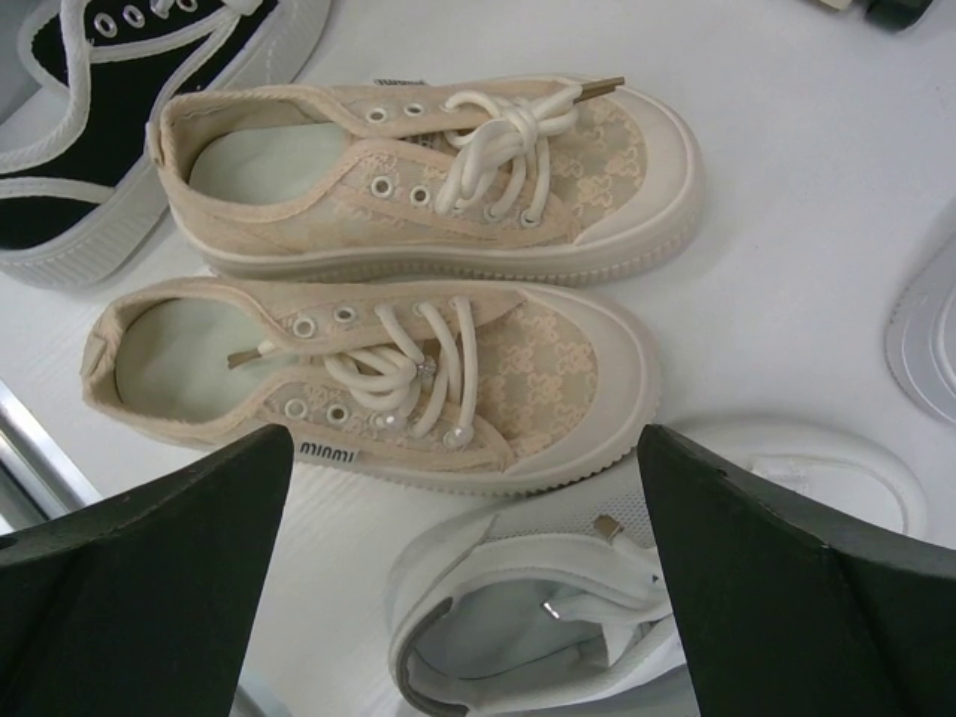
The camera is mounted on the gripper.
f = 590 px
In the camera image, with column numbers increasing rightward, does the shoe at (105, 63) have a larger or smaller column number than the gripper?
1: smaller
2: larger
1
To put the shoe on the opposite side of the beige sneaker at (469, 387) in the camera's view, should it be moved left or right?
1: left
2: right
2
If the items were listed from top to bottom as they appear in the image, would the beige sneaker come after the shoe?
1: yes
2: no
1
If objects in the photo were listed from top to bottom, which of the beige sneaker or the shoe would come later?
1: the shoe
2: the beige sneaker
2
